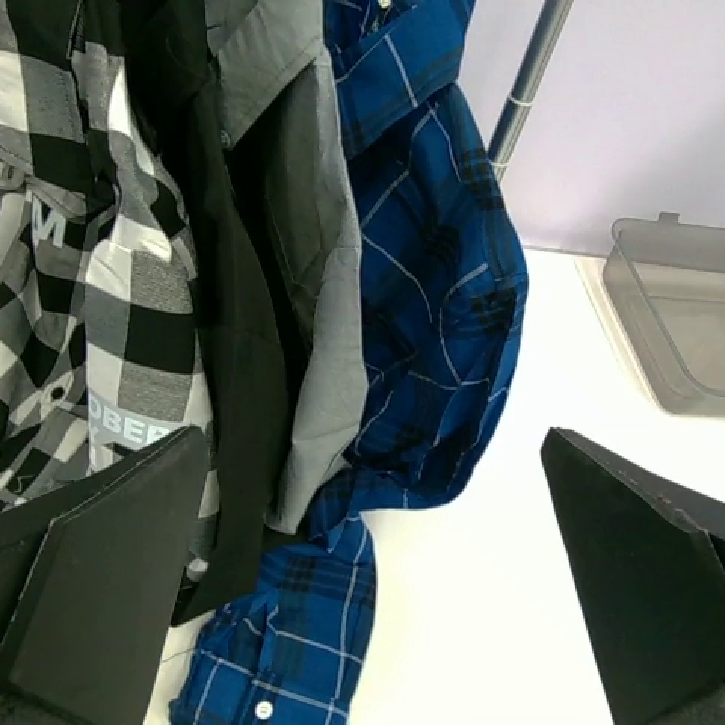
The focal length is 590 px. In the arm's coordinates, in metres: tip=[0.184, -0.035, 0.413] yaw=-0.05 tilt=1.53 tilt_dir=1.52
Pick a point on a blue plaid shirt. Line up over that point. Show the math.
Blue plaid shirt: pixel (280, 656)
Spot straight below the gripper: (266, 696)
Gap right in the image ≈ 0.007 m
Gap up in the image ≈ 0.028 m
Image right, in the arm's axes = (cos(yaw), sin(yaw)) = (cos(-0.05), sin(-0.05)) = (0.999, -0.050)
Image up, in the arm's axes = (-sin(yaw), cos(yaw)) = (0.050, 0.999)
Move = gap right × image right + gap up × image up = 0.007 × (0.999, -0.050) + 0.028 × (0.050, 0.999) = (0.008, 0.028) m
Target = tip + move = (0.184, -0.035) + (0.008, 0.028) = (0.192, -0.007) m
Length of the move = √(0.008² + 0.028²) = 0.029 m
Already lined up (within 0.02 m)? 0.029 ≥ 0.02, so no
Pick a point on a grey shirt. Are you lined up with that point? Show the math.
Grey shirt: pixel (266, 44)
Spot straight below the gripper: (266, 696)
Gap right in the image ≈ -0.061 m
Gap up in the image ≈ 0.259 m
Image right, in the arm's axes = (cos(yaw), sin(yaw)) = (cos(-0.05), sin(-0.05)) = (0.999, -0.050)
Image up, in the arm's axes = (-sin(yaw), cos(yaw)) = (0.050, 0.999)
Move = gap right × image right + gap up × image up = -0.061 × (0.999, -0.050) + 0.259 × (0.050, 0.999) = (-0.048, 0.262) m
Target = tip + move = (0.184, -0.035) + (-0.048, 0.262) = (0.136, 0.227) m
Length of the move = √((-0.048)² + 0.262²) = 0.266 m
Lined up (within 0.02 m)? 0.266 ≥ 0.02, so no
